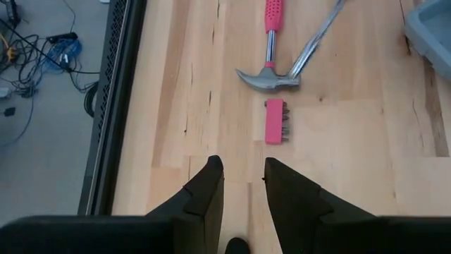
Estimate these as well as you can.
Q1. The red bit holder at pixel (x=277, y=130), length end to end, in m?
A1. about 0.050 meters

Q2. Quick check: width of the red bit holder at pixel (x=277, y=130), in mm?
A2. about 22 millimeters

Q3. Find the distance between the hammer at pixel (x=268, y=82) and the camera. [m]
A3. about 0.253 meters

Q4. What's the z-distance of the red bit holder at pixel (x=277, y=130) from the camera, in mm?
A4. about 244 millimeters

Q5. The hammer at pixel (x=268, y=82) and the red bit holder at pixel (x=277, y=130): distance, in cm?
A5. about 5.5 centimeters

